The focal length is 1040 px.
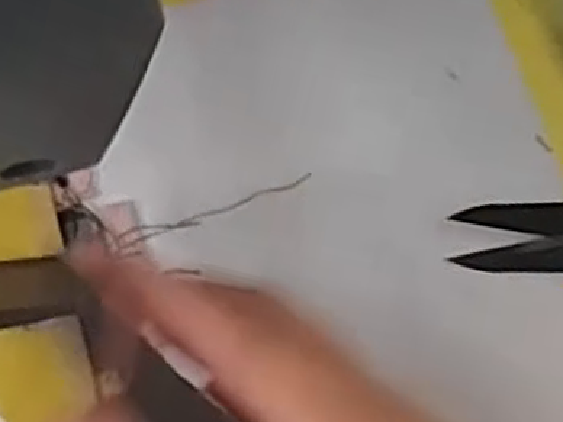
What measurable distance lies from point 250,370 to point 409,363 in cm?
12.4

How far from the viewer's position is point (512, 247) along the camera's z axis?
0.312 meters

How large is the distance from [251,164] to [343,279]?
0.045 metres

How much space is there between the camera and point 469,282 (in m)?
0.313

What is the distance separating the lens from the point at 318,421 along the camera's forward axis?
0.620ft

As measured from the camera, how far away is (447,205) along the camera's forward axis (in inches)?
12.48

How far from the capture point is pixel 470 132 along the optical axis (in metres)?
0.324

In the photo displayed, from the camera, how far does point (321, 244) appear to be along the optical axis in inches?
12.50

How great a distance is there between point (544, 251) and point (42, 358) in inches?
5.90

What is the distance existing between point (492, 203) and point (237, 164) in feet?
0.257

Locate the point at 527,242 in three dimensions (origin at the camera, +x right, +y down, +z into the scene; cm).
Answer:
(7.4, 1.0, 31.2)

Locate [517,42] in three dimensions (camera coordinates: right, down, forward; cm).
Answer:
(7.6, -5.4, 33.6)

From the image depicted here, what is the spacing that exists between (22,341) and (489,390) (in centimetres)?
13.5

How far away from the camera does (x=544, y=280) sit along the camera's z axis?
310 millimetres

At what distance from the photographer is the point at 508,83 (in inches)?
13.02

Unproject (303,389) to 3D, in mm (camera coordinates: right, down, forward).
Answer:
(4, 33, 193)

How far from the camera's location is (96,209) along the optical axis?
12.50 inches

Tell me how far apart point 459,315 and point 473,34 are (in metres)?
0.092
